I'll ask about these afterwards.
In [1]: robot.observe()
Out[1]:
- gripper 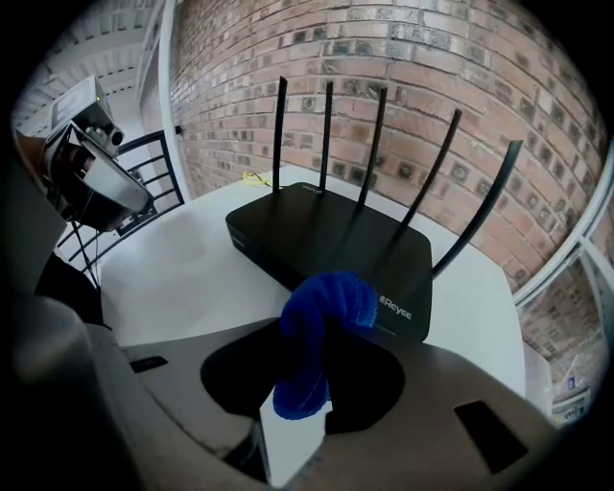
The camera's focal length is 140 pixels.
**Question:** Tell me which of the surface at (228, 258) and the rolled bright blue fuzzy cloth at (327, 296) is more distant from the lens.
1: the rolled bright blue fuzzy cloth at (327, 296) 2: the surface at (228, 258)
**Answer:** 2

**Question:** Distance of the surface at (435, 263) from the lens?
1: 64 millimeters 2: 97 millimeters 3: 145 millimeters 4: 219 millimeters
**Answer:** 4

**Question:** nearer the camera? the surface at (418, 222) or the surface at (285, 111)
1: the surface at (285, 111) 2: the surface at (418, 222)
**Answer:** 2

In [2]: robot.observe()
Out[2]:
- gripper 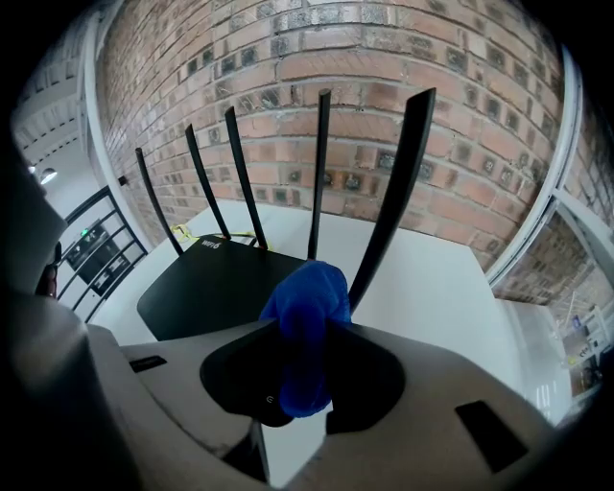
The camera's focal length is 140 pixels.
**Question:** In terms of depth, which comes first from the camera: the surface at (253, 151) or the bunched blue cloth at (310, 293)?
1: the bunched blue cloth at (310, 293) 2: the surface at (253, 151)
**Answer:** 1

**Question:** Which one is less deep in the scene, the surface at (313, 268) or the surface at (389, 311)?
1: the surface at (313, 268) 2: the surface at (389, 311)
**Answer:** 1

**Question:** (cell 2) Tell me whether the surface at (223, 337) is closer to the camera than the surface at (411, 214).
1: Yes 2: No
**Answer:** 1

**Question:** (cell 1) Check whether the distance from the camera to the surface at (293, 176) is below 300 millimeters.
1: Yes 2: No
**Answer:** 2

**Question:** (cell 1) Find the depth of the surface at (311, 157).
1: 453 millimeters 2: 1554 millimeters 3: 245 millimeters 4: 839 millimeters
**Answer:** 1

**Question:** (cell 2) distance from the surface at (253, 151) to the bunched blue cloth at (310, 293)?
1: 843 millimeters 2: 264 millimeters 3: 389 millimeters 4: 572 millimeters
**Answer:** 3

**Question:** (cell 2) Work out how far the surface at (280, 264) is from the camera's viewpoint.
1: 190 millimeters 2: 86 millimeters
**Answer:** 1

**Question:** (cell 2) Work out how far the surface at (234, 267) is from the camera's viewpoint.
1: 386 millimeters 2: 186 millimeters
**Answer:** 2

